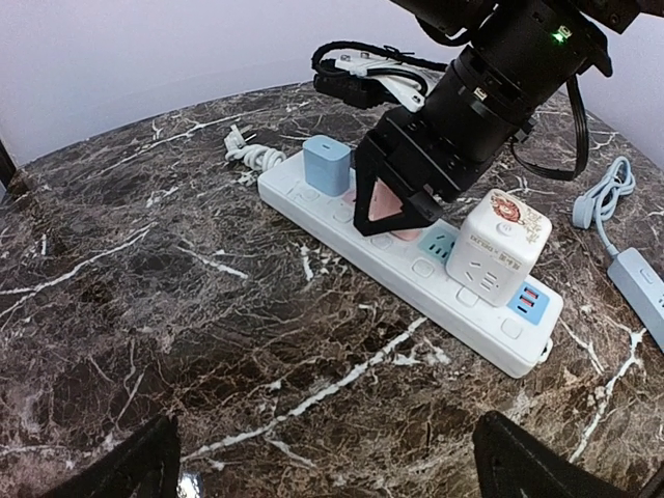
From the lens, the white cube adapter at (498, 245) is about 8.3 inches away.
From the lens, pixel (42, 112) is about 17.6 inches away.
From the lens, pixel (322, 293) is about 11.6 inches away.
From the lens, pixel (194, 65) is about 20.3 inches away.
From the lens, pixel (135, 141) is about 18.4 inches away.
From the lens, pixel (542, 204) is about 14.4 inches away.
